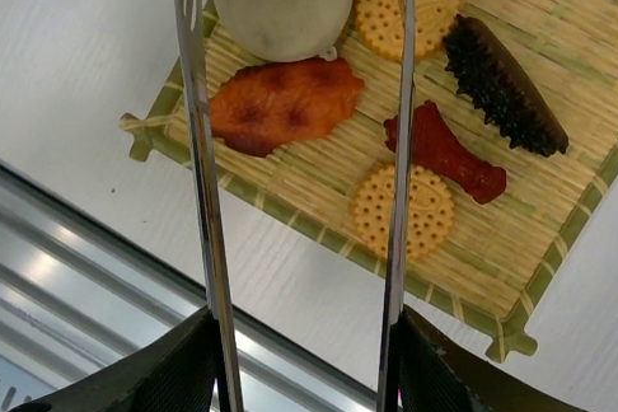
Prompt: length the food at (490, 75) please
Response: 7.0 cm.

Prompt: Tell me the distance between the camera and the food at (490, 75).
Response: 21.2 cm.

